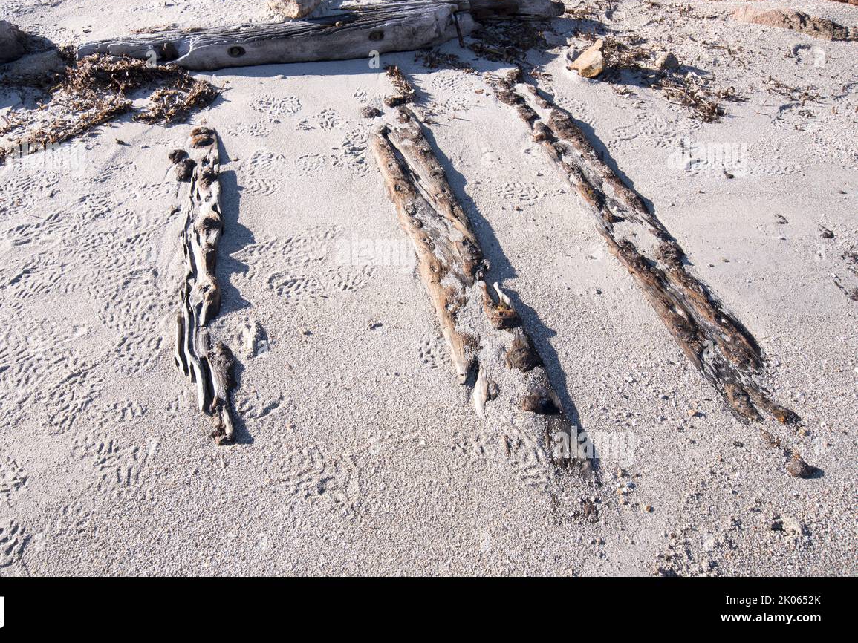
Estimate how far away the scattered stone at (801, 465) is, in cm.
310.0
